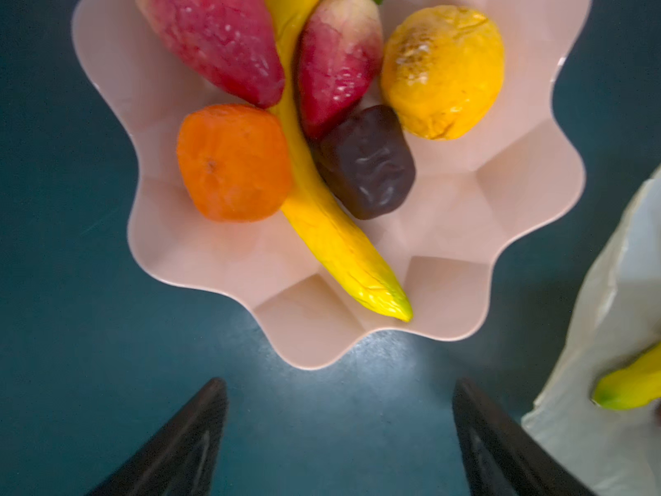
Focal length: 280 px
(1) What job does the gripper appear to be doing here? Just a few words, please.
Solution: Moving fruit between containers, apparently
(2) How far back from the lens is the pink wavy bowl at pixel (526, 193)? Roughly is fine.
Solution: 17 cm
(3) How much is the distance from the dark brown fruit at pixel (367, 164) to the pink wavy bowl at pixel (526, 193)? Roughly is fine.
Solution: 11 cm
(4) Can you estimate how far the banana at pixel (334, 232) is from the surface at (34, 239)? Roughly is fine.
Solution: 21 cm
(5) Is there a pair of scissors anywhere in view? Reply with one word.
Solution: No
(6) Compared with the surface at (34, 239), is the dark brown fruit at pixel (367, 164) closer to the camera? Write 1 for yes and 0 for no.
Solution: 1
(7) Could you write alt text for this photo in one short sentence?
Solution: A gripper hovers near a scalloped bowl of colorful artificial-looking fruit on a dark teal surface.
